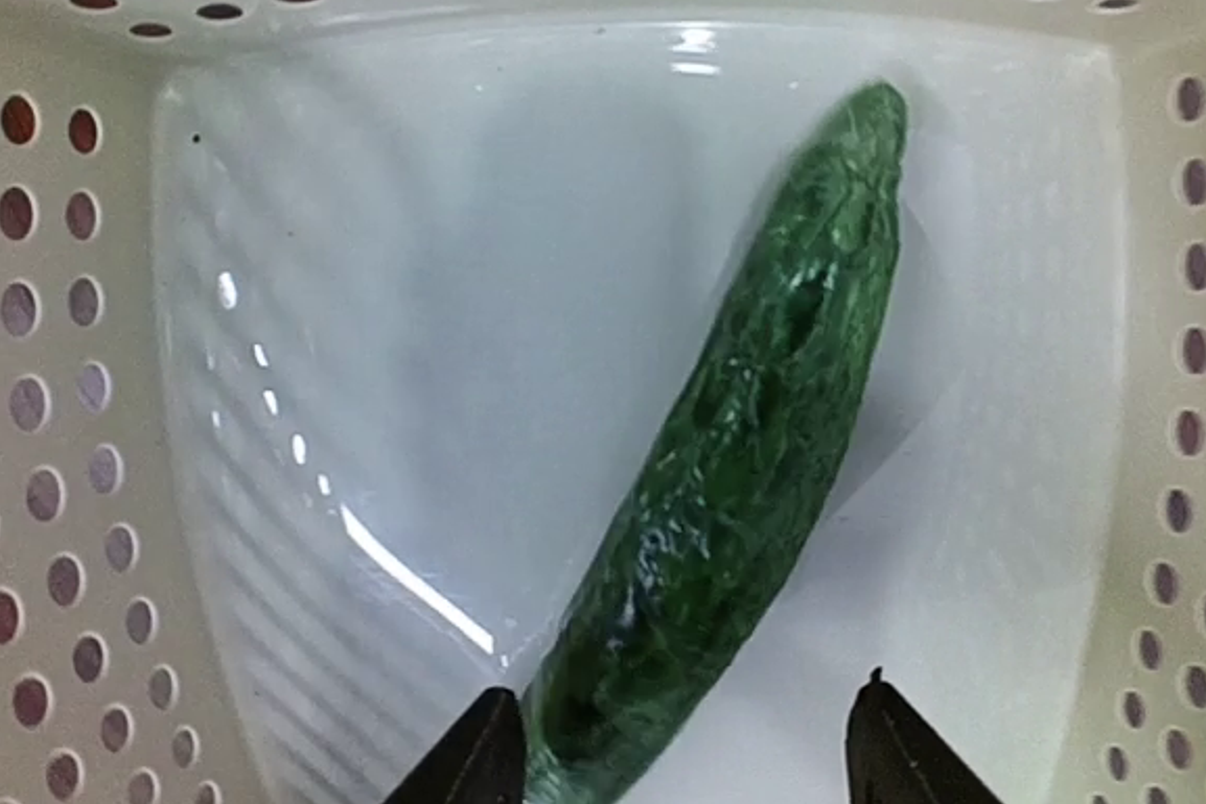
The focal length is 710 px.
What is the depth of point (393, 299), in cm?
11.6
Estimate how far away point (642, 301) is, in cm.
11.8
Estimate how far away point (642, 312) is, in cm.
11.8
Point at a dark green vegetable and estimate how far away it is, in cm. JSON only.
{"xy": [749, 435], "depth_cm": 10.0}
